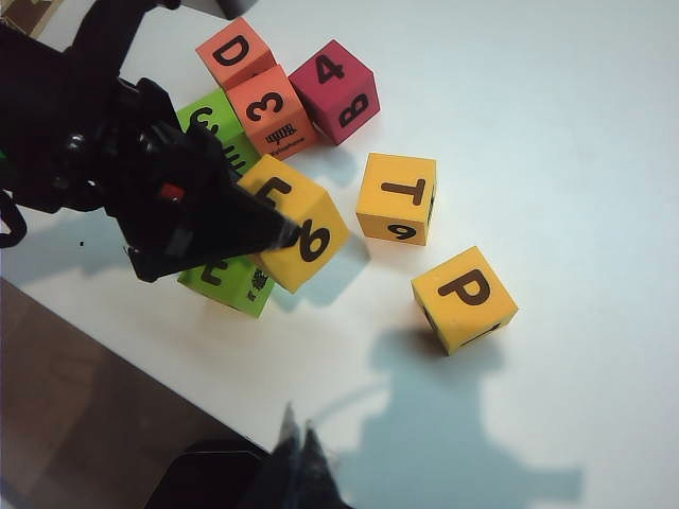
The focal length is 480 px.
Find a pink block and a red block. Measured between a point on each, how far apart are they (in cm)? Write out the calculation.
Pink block: at (335, 89), depth ≈ 38.3 cm
Red block: at (234, 55), depth ≈ 41.3 cm
Difference across the image ≈ 9.5 cm
Depth difference = 41.3 - 38.3 = 3.0 cm
Distance = sqrt(difference across the image^2 + depth difference^2) = sqrt(9.5^2 + 3.0^2) = 10.0 cm
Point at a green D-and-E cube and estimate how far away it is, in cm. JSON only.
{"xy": [213, 111], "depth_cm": 39.8}
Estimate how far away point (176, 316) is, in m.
0.401
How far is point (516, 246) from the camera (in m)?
0.369
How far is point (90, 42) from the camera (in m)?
0.169
